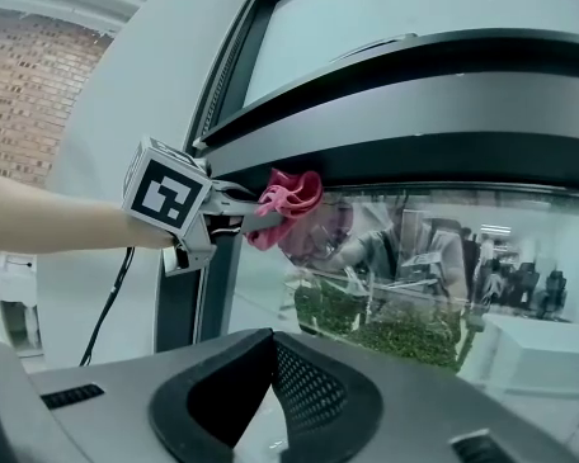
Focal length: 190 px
Which one's further back, the spot at pixel (139, 104) or the spot at pixel (304, 132)? Answer: the spot at pixel (139, 104)
Tell me how far it is between the spot at pixel (238, 355) and the spot at pixel (139, 104). In cm, please. Answer: 51.2 cm
Which one is more in the foreground, the spot at pixel (238, 355) or the spot at pixel (106, 140)? Answer: the spot at pixel (238, 355)
Seen from the camera, which is farther off, the spot at pixel (254, 64) or the spot at pixel (323, 383)? Answer: the spot at pixel (254, 64)
what is distance of the spot at pixel (164, 296) to the camera
In cm, please. Answer: 37.3 cm
What is the true 3D distance from the spot at pixel (106, 140) to the spot at pixel (164, 296), in cm? Answer: 36.6 cm
